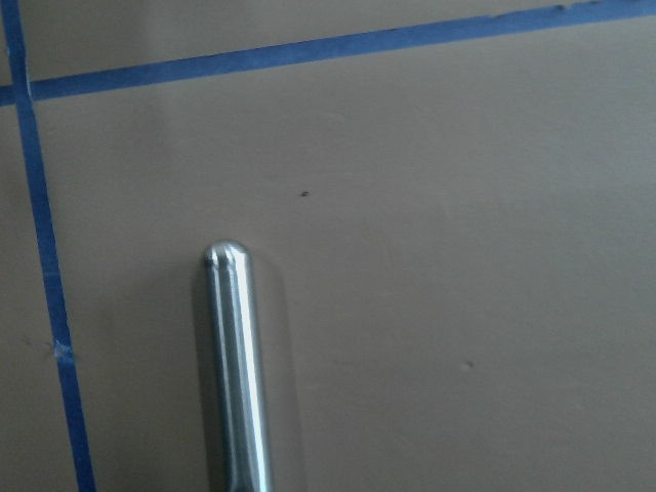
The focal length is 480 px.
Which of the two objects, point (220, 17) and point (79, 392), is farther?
point (79, 392)

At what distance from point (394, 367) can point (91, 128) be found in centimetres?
19.2

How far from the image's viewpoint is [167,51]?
0.762ft

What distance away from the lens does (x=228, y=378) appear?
0.747ft

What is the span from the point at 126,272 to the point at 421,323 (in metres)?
0.15

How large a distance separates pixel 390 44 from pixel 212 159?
0.10 m

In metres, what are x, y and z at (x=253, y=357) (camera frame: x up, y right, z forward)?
(-0.052, -0.036, 0.228)

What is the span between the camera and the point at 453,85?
223 millimetres

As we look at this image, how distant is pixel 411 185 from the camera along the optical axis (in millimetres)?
228

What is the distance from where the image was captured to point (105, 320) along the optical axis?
0.807 feet

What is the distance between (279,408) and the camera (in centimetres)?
24.2

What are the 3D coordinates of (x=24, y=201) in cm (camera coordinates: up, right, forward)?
(2.4, -15.6, 24.4)

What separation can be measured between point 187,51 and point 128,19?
0.109ft

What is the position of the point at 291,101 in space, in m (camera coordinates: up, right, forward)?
(0.071, -0.018, 0.230)

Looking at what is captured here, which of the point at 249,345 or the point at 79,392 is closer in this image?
the point at 249,345

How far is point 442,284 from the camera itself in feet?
0.76

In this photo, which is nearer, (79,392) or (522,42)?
(522,42)

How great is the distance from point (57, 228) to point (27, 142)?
1.80 inches

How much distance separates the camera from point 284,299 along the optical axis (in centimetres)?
23.7

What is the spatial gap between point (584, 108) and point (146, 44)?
0.21 metres

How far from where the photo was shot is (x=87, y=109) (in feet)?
0.78
